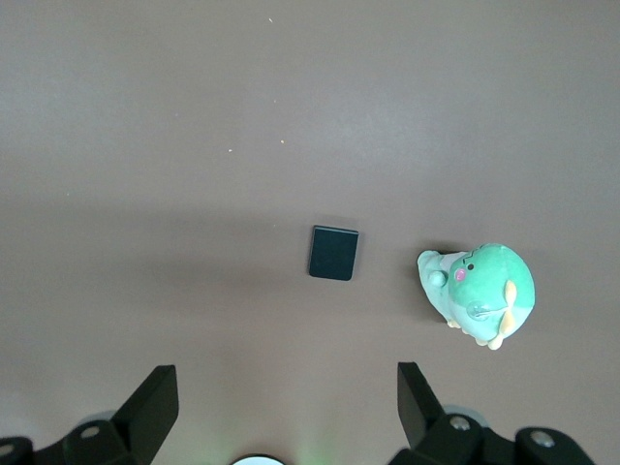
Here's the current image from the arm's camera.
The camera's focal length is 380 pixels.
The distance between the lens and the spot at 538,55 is 55.7cm.
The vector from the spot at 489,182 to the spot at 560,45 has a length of 22.3cm.
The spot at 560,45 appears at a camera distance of 55.4cm.
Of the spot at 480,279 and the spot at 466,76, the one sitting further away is the spot at 466,76.
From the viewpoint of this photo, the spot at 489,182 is 59.3cm away.
